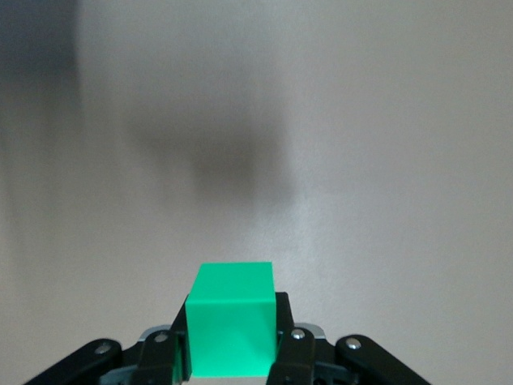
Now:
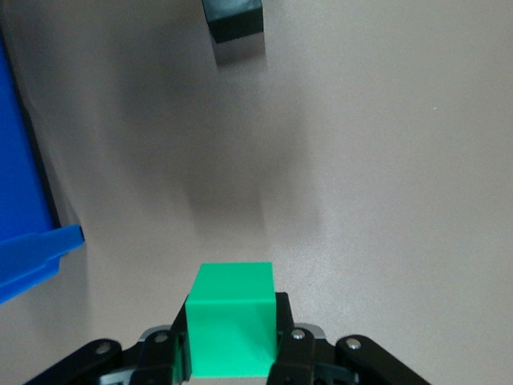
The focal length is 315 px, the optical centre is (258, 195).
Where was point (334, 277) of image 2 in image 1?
out of view
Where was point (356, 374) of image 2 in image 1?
on the gripper
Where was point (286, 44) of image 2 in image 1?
out of view
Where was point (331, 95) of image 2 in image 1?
out of view
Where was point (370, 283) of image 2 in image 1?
out of view
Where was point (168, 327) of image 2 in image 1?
on the gripper
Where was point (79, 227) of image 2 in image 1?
out of view
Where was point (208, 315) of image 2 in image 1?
moved
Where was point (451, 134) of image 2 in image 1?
out of view
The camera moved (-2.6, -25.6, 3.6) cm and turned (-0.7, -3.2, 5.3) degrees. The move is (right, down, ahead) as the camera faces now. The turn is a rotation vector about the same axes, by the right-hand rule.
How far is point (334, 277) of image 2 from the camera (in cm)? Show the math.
Match in image 1: out of view, so can't triangulate
Depth by eye ≈ 23.3 cm
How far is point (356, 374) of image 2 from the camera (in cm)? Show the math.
Match in image 1: it moves with the camera, so can't triangulate
Depth by eye ≈ 9.8 cm
